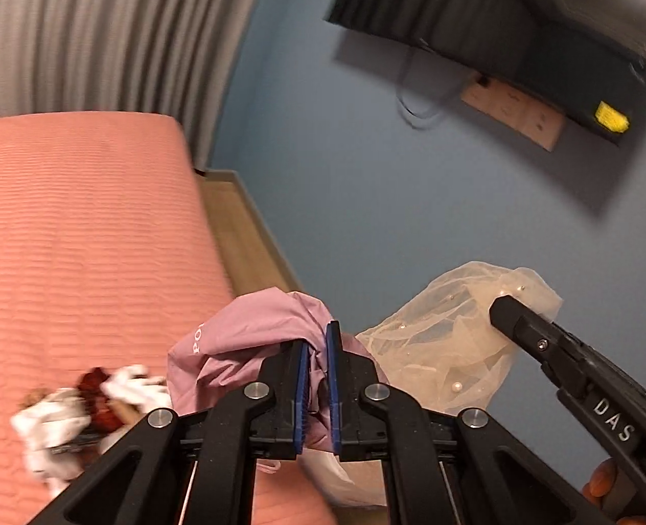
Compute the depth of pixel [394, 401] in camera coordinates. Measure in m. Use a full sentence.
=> Pixel [394, 401] appears at a camera distance of 0.071 m.
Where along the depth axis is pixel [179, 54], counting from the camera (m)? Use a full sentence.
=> The z-distance from the camera to pixel [179, 54] is 1.082 m.
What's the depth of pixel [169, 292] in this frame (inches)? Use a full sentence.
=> The depth of pixel [169, 292] is 16.8 in.
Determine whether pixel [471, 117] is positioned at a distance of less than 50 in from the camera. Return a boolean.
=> True
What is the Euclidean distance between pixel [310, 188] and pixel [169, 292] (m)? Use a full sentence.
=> Pixel [310, 188] and pixel [169, 292] are 0.756 m apart.
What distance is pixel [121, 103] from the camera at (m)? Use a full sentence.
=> The distance between the lens and pixel [121, 103] is 1.089 m.
